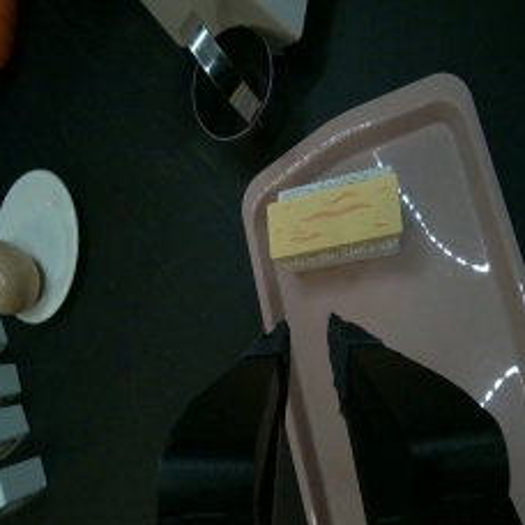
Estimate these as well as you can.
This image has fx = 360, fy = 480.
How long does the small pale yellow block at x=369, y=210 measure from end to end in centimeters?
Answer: Estimated 7.0 centimeters.
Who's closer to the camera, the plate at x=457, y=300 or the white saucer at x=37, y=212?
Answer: The plate sits closer.
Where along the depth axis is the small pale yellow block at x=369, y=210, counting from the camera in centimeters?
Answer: Maybe 19.0 centimeters.
